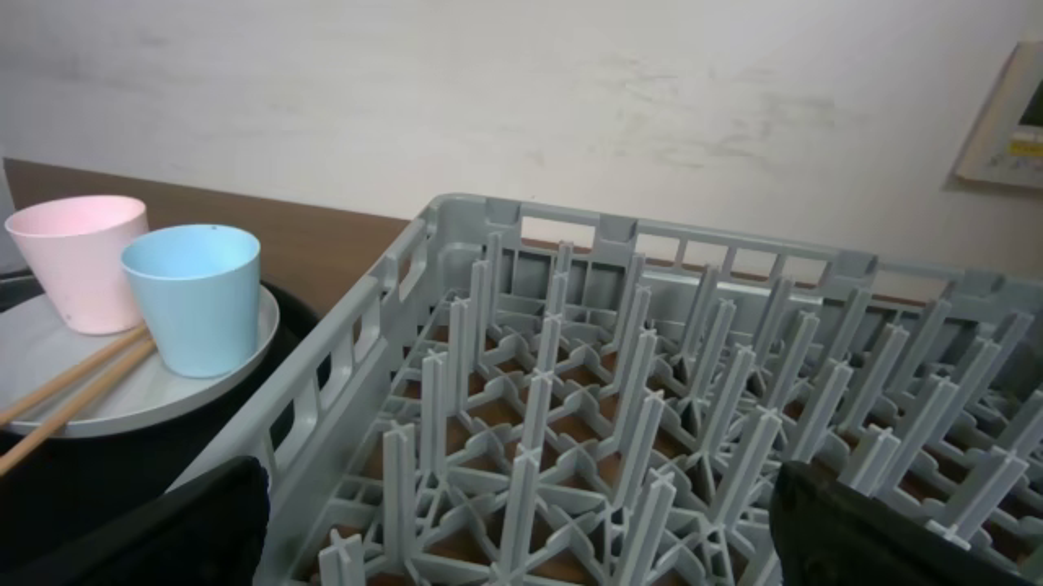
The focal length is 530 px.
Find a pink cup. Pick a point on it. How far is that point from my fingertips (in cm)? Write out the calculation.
Where the fingertips would meet: pixel (515, 485), depth: about 9.5 cm
Pink cup: pixel (62, 220), depth: about 37.7 cm
Forward = object depth - fingertip depth = 37.7 - 9.5 = 28.2 cm
Right of the fingertips: about -32.7 cm
Down from the fingertips: about -8.6 cm
Distance = sqrt(forward^2 + right^2 + down^2) = sqrt(28.2^2 + (-32.7)^2 + (-8.6)^2) = 44.0 cm
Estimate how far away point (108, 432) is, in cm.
30.3
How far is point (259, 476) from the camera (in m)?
0.093
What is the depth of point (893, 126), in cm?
52.0
